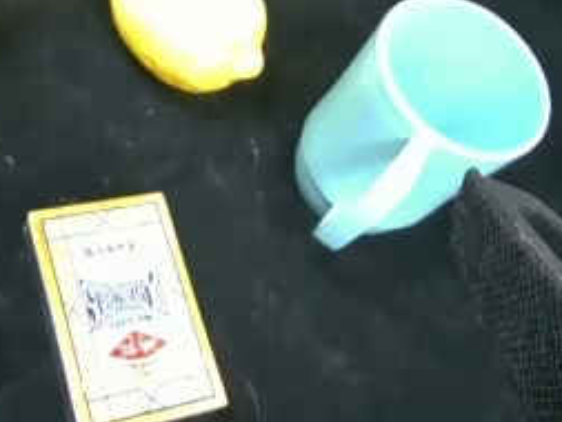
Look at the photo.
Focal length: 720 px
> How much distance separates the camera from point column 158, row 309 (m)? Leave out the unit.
0.293
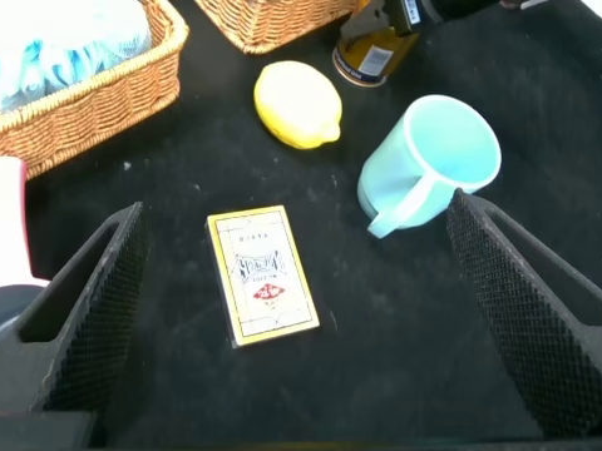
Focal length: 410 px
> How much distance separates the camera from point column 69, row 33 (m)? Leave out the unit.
0.239
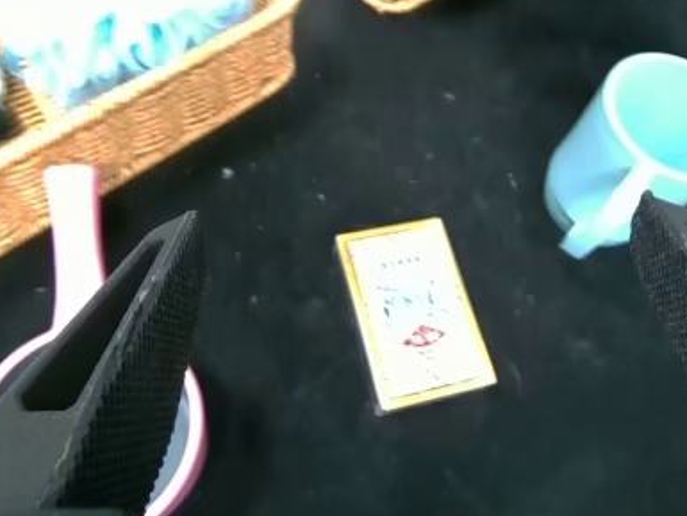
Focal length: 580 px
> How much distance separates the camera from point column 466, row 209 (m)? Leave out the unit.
0.354
